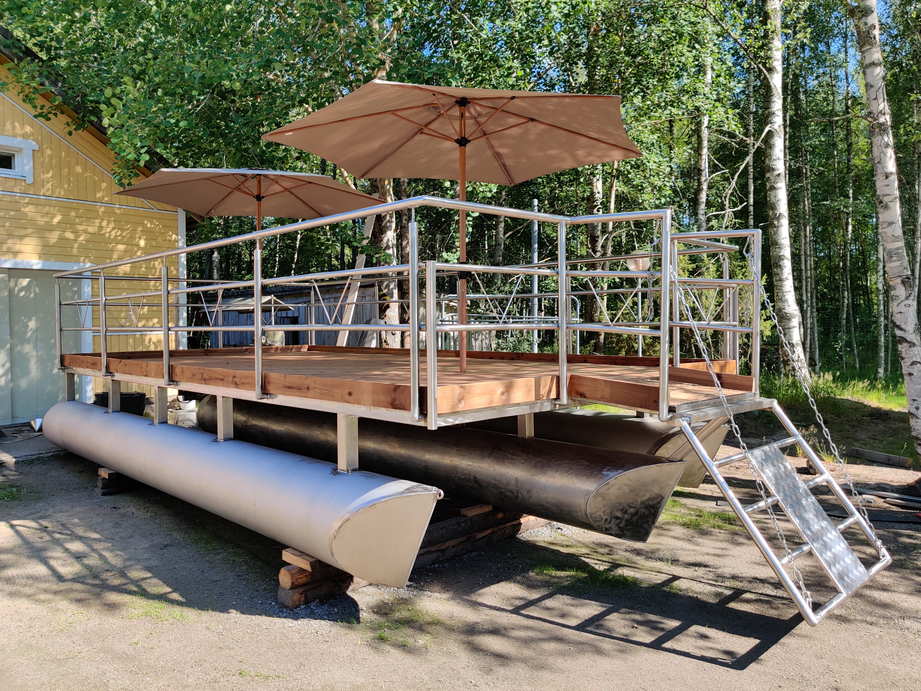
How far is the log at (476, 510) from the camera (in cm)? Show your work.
Edges: (460, 513), (492, 506)
Real size ~ 23.4 cm
Size in the image = sqrt((492 - 460)**2 + (513 - 506)**2) = 33 px
Focal length ~ 720 px
Depth = focal length * real size / size in the image = 720 * 23.4 / 33 = 510.5 cm
